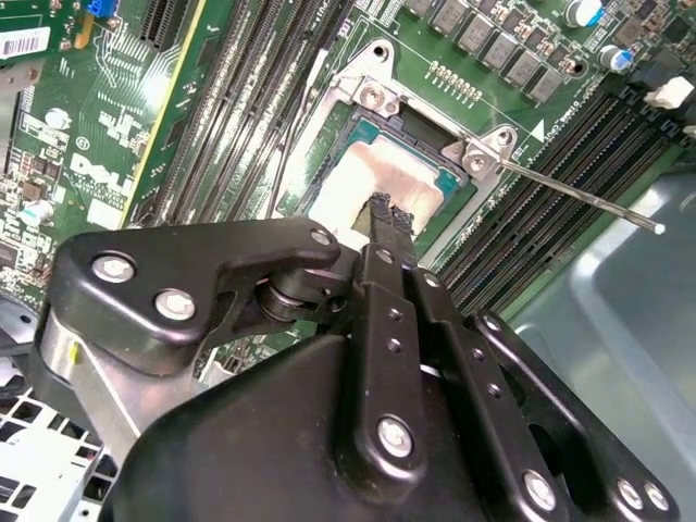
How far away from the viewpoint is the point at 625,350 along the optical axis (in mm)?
152

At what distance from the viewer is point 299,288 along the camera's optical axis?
10.8 cm

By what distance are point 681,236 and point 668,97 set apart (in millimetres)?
51

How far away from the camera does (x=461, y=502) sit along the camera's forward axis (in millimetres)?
66

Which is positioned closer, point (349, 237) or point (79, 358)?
point (79, 358)

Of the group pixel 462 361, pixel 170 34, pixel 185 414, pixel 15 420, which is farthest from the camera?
pixel 15 420

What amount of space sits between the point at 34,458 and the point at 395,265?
230 millimetres

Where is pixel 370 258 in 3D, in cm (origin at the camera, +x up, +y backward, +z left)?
(0.0, -11.7, -0.7)

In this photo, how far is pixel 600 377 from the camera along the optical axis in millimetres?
155

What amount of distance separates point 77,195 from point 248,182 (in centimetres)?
7.5

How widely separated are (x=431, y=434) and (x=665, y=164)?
15.5cm

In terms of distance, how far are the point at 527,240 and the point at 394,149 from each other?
0.237ft

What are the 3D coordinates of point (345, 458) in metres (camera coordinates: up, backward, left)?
(-0.028, -0.061, 0.000)

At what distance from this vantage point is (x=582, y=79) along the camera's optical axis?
0.493 ft

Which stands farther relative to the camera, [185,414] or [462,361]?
[462,361]

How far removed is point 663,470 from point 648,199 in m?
0.102

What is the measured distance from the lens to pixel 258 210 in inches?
7.07

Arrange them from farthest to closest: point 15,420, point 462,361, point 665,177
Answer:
point 15,420, point 665,177, point 462,361

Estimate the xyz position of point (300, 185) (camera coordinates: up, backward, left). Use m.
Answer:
(0.029, -0.173, 0.018)

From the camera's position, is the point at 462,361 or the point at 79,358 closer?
the point at 79,358

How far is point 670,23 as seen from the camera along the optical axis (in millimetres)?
141

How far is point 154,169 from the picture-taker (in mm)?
150

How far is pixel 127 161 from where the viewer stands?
17.2cm
